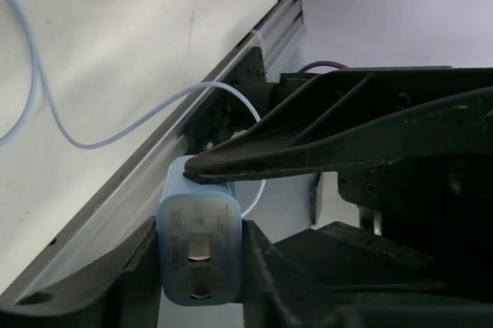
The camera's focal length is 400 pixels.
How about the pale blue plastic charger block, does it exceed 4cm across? no
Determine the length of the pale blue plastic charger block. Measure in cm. Roughly 4.2cm at its longest.
